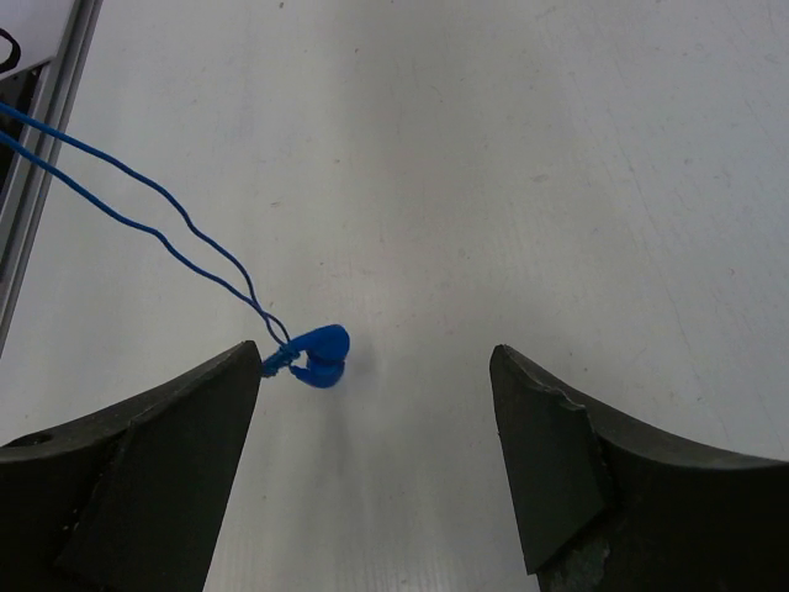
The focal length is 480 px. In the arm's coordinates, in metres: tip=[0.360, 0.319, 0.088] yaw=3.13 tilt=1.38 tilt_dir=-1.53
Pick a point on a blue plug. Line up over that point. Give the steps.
Blue plug: at (327, 344)
Spot straight below the gripper: (425, 413)
Error right in the picture ≈ -0.034 m
Error up in the picture ≈ 0.023 m
Picture right, in the arm's axes = (cos(yaw), sin(yaw)) = (cos(3.13), sin(3.13)) = (-1.000, 0.012)
Picture up, in the arm's axes = (-sin(yaw), cos(yaw)) = (-0.012, -1.000)
Move = error right · picture right + error up · picture up = -0.034 · (-1.000, 0.012) + 0.023 · (-0.012, -1.000) = (0.034, -0.023) m
New position = tip + move = (0.360, 0.319) + (0.034, -0.023) = (0.394, 0.296) m
Length of the move = √(0.034² + (-0.023)²) = 0.041 m
Already lined up (within 0.02 m)? 0.041 ≥ 0.02, so no
